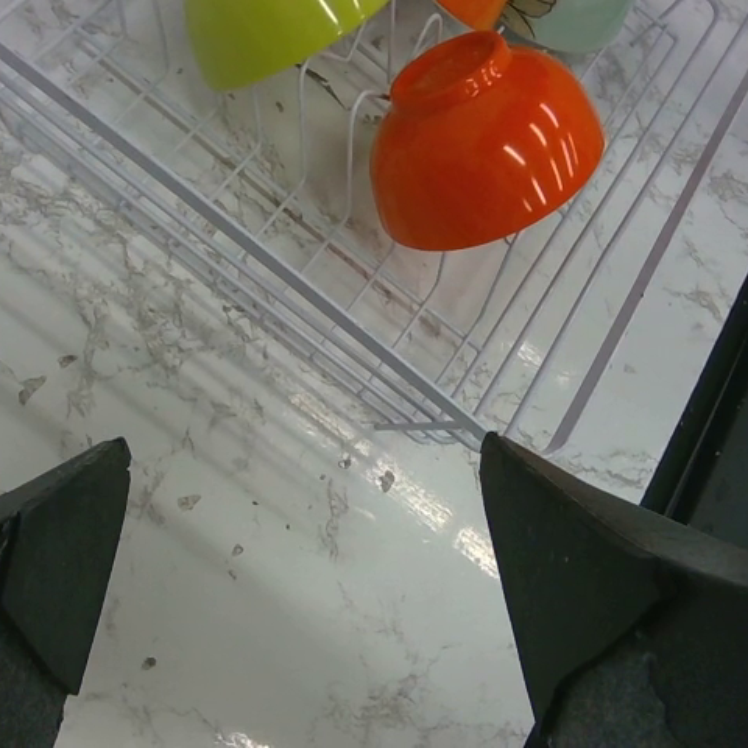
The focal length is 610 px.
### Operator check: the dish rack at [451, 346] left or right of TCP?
The side of the gripper that the dish rack at [451, 346] is on is the right.

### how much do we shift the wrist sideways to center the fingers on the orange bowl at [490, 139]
The TCP must translate sideways to align with the orange bowl at [490, 139], by 7.6 centimeters right.

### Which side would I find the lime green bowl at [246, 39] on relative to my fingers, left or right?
With respect to the fingers, the lime green bowl at [246, 39] is located on the left.

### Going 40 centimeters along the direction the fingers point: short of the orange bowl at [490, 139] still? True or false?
false

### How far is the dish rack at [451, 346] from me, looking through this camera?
Seen from the camera, the dish rack at [451, 346] lies at a depth of 35.3 centimeters.

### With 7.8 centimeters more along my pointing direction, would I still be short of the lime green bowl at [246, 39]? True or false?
true

